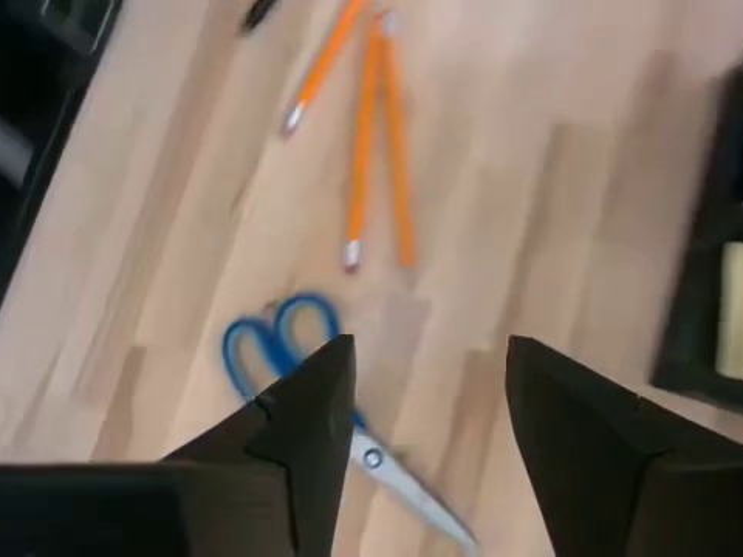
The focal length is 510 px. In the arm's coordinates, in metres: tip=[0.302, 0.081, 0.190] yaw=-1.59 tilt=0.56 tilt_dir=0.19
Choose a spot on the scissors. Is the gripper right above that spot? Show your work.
Scissors: at (372, 457)
Where the gripper would land: (452, 365)
Error right in the picture ≈ -0.047 m
Error up in the picture ≈ -0.052 m
Picture right, in the arm's axes = (cos(yaw), sin(yaw)) = (cos(-1.59), sin(-1.59)) = (-0.019, -1.000)
Picture up, in the arm's axes = (-sin(yaw), cos(yaw)) = (1.000, -0.019)
Move = error right * picture right + error up * picture up = -0.047 * (-0.019, -1.000) + (-0.052) * (1.000, -0.019) = (-0.051, 0.048) m
New position = tip + move = (0.302, 0.081) + (-0.051, 0.048) = (0.251, 0.129) m
Length of the move = sqrt((-0.051)^2 + 0.048^2) = 0.070 m
Lined up (within 0.02 m)? 0.070 >= 0.02, so no
